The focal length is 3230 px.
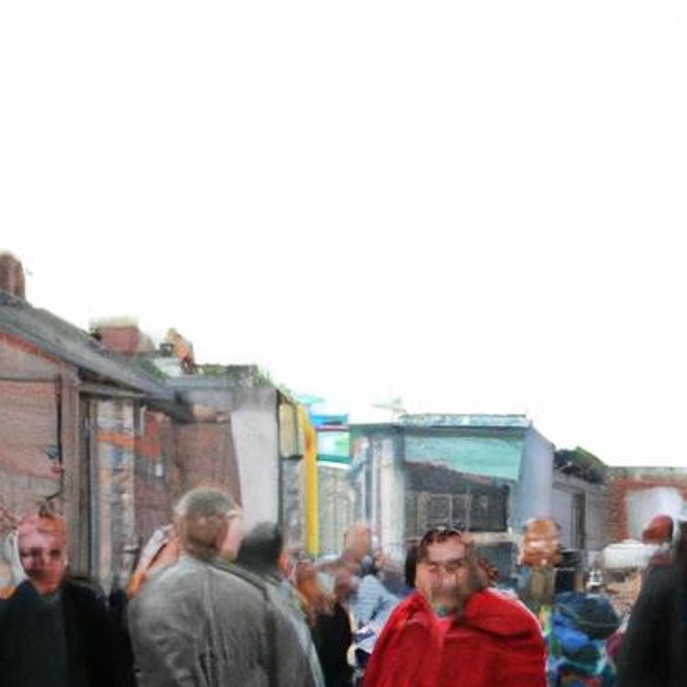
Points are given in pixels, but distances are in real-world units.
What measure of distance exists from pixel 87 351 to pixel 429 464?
8576 millimetres

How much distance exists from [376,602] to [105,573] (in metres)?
52.9

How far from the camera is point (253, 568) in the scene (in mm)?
11503

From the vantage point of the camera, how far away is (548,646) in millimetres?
13173

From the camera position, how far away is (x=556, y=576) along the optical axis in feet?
49.6

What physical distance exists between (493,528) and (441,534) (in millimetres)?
58182

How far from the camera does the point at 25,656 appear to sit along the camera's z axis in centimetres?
1059

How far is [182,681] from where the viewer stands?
10.2 metres

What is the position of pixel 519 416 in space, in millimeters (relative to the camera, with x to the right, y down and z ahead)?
(3782, 1572, 69214)

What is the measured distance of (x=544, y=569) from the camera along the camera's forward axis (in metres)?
14.3

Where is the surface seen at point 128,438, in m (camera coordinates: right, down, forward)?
(-4.83, 2.14, 73.11)

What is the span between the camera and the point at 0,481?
215 feet

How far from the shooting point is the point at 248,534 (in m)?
11.7

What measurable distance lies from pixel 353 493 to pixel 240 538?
66220 millimetres

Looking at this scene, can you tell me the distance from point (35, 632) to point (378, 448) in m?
60.2

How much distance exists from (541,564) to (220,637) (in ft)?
13.3

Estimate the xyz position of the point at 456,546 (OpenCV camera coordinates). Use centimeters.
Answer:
(37, 66, 1044)

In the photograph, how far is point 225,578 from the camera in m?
10.4

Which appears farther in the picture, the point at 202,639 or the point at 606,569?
the point at 606,569
